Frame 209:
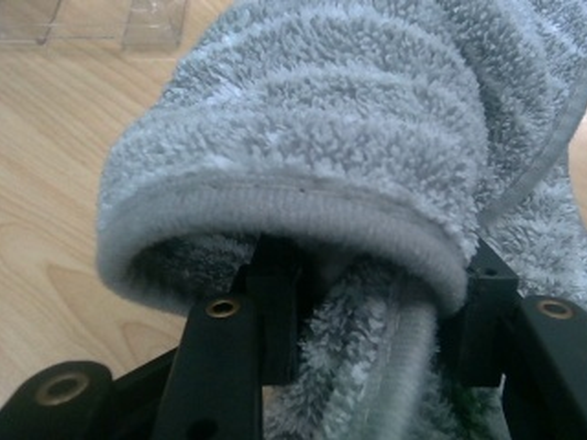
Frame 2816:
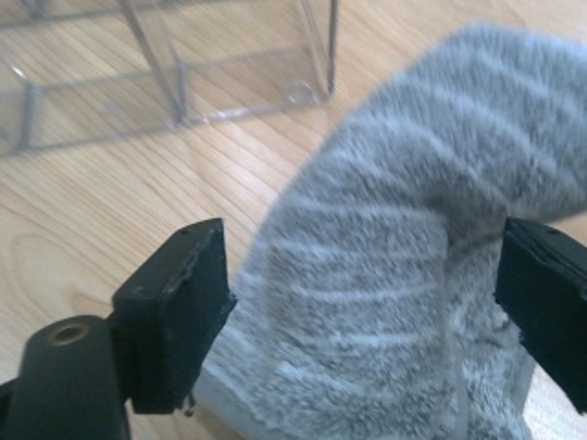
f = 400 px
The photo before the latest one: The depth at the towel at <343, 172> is 6 centimeters.
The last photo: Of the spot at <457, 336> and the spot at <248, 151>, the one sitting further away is the spot at <248, 151>.
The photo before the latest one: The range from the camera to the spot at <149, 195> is 7 centimeters.
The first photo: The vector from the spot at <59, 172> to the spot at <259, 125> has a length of 23 centimeters.
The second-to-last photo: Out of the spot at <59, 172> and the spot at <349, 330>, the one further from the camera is the spot at <59, 172>.
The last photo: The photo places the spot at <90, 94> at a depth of 23 centimeters.
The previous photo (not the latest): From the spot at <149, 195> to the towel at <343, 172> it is 3 centimeters.
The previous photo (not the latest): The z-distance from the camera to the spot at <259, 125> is 7 centimeters.
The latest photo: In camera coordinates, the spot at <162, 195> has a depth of 20 centimeters.
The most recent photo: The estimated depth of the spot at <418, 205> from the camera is 12 centimeters.
